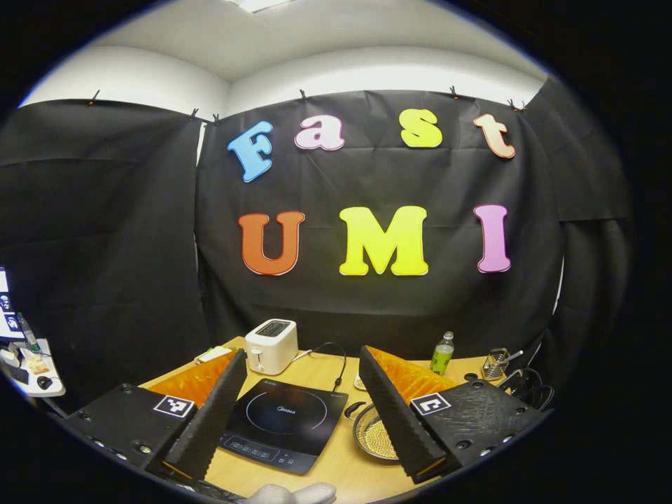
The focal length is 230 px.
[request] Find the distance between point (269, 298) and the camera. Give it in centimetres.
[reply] 89.4 centimetres or so.
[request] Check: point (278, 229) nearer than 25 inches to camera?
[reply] no
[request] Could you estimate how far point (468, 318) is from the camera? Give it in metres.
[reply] I'd estimate 0.730 metres.
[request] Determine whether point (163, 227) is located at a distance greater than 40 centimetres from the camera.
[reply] yes
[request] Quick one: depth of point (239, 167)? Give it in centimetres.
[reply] I'd estimate 93.9 centimetres.
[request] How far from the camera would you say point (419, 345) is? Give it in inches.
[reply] The camera is 30.5 inches from point (419, 345).
